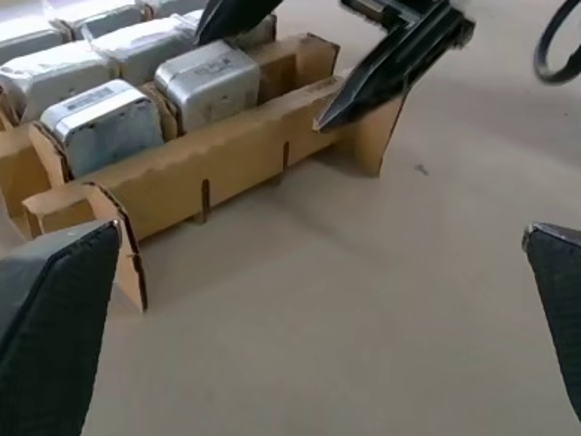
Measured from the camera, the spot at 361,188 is 10.4 inches away.
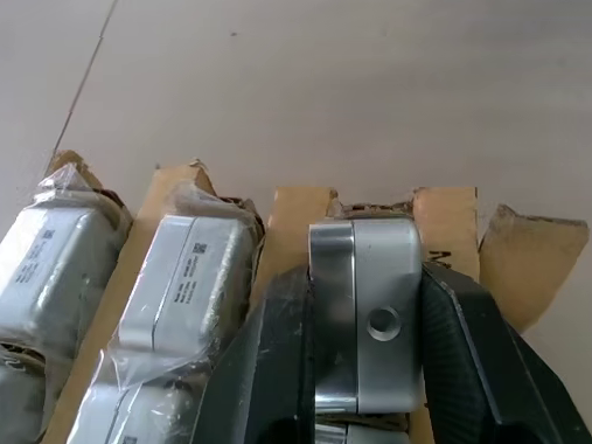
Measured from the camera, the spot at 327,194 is 5.5 inches away.
